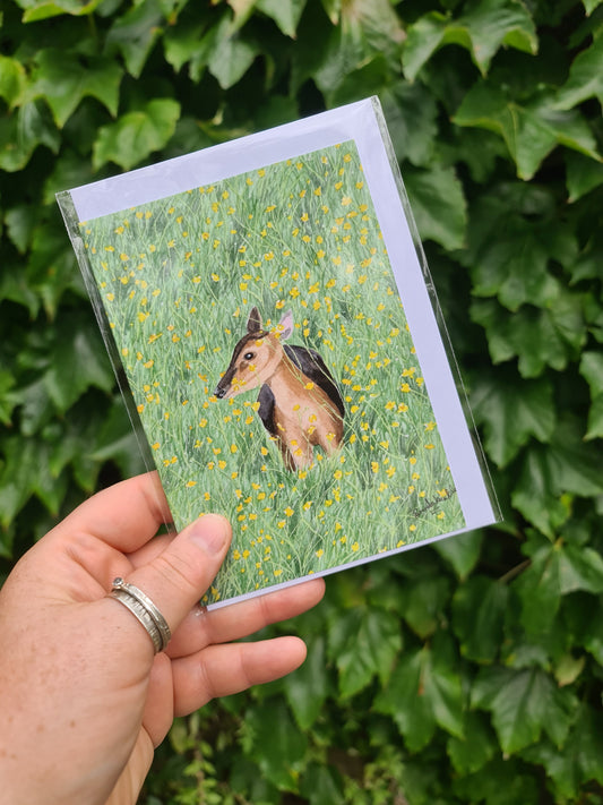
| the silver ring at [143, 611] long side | 2.5 centimeters. |
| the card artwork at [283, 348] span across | 10.0 centimeters. |
